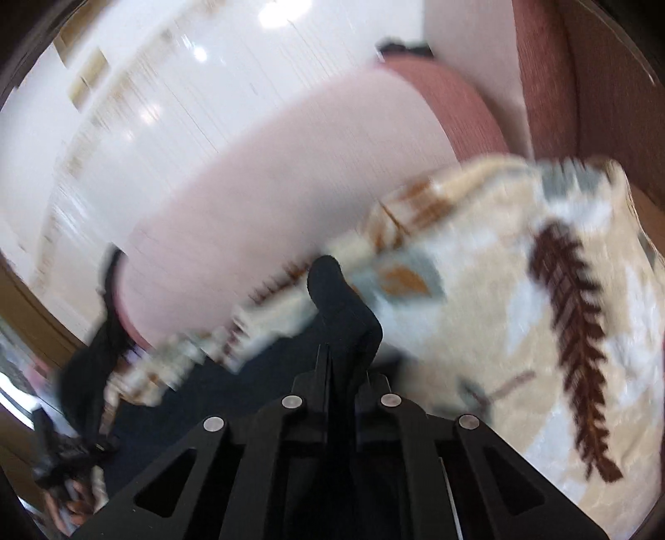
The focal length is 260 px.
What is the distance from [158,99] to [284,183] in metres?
0.440

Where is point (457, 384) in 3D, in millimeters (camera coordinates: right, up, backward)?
(83, -70, -148)

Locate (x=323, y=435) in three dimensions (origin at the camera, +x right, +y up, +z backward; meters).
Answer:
(-0.004, -0.047, -0.067)

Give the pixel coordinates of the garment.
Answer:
(344, 307)

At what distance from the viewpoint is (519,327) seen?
0.147m

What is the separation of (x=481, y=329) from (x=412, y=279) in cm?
7.7

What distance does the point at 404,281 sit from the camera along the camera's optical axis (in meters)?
0.221

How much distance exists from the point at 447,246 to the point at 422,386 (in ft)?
0.399

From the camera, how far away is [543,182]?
16.2cm

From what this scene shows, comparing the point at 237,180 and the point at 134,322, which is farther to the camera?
the point at 134,322

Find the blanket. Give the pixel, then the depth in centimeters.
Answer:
[519, 312], 15.4 centimeters

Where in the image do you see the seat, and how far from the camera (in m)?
[270,207], 0.280 m

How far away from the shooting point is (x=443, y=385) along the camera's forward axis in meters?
0.154

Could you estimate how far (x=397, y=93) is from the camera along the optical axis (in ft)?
0.752

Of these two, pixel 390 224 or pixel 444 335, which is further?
pixel 390 224

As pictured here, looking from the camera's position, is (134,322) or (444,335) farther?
(134,322)

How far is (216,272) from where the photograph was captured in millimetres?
318

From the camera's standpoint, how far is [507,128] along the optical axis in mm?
235

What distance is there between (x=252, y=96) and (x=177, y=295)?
395 millimetres

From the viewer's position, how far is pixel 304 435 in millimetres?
67
